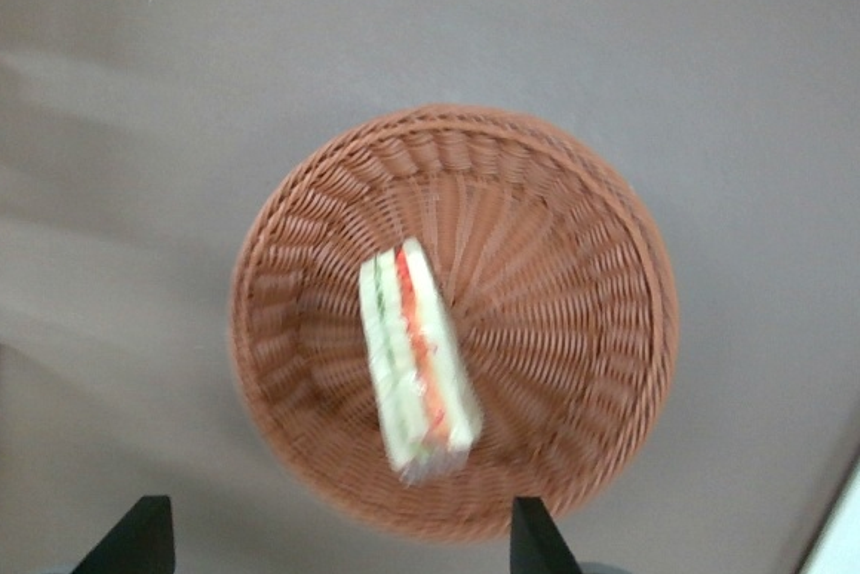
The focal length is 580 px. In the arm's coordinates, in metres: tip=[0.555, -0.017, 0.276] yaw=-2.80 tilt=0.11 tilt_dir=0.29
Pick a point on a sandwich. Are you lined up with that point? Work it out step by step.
Sandwich: pixel (418, 364)
Where the gripper would land: (400, 361)
Gap right in the image ≈ 0.010 m
Gap up in the image ≈ -0.001 m
Image right, in the arm's axes = (cos(yaw), sin(yaw)) = (cos(-2.80), sin(-2.80)) = (-0.942, -0.335)
Image up, in the arm's axes = (-sin(yaw), cos(yaw)) = (0.335, -0.942)
Move = gap right * image right + gap up * image up = 0.010 * (-0.942, -0.335) + (-0.001) * (0.335, -0.942) = (-0.010, -0.002) m
Target = tip + move = (0.555, -0.017) + (-0.010, -0.002) = (0.545, -0.019) m
Length of the move = sqrt((-0.010)^2 + (-0.002)^2) = 0.010 m
Lined up (within 0.02 m)? 0.010 < 0.02, so yes
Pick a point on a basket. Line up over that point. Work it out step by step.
Basket: pixel (565, 255)
Where the gripper would land: (400, 361)
Gap right in the image ≈ 0.108 m
Gap up in the image ≈ 0.056 m
Image right, in the arm's axes = (cos(yaw), sin(yaw)) = (cos(-2.80), sin(-2.80)) = (-0.942, -0.335)
Image up, in the arm's axes = (-sin(yaw), cos(yaw)) = (0.335, -0.942)
Move = gap right * image right + gap up * image up = 0.108 * (-0.942, -0.335) + 0.056 * (0.335, -0.942) = (-0.083, -0.089) m
Target = tip + move = (0.555, -0.017) + (-0.083, -0.089) = (0.472, -0.106) m
Length of the move = sqrt((-0.083)^2 + (-0.089)^2) = 0.122 m
Already lined up (within 0.02 m)? 0.122 >= 0.02, so no
